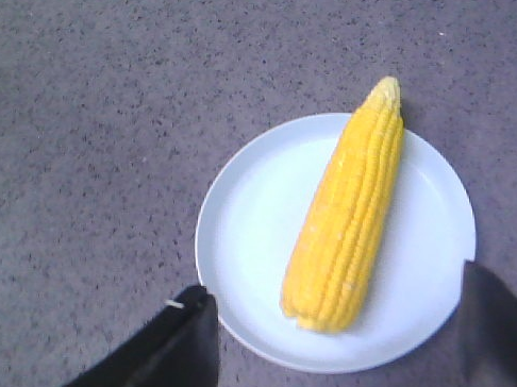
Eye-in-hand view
What's the corn's width? Round it. -> 2 inches
Estimate the physical length of the corn from the picture. Round it. -> 7 inches
What distance is there between the corn at (330, 266) and the plate at (252, 215)? Round it. -> 4 inches
